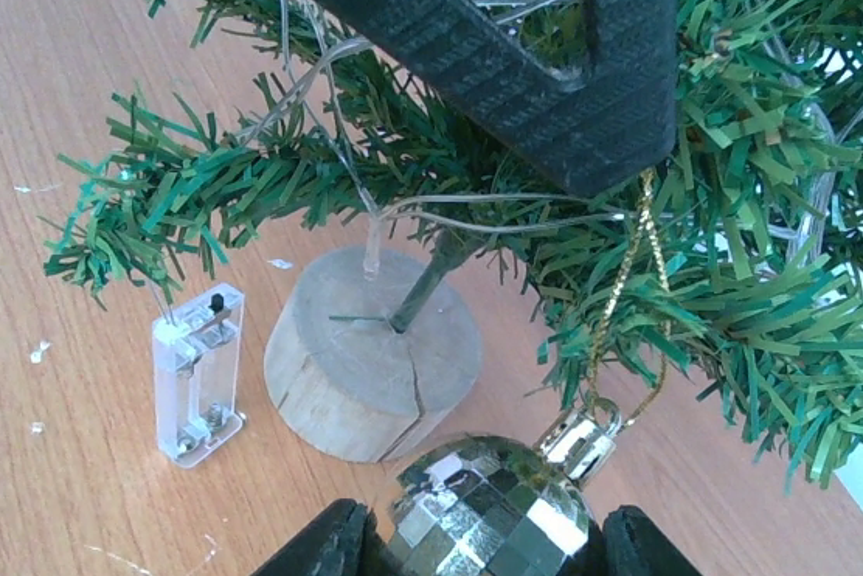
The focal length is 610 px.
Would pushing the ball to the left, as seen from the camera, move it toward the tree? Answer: no
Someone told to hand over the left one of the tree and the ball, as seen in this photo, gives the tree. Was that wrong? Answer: yes
